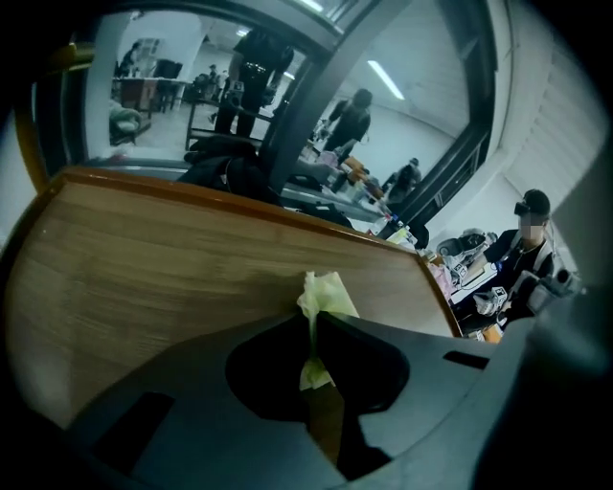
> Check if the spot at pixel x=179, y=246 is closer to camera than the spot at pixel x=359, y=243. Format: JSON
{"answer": true}
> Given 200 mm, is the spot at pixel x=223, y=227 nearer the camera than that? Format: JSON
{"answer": true}
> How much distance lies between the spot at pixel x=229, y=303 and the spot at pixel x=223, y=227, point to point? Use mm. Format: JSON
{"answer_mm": 65}
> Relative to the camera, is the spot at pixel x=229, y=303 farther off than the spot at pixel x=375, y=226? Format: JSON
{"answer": false}
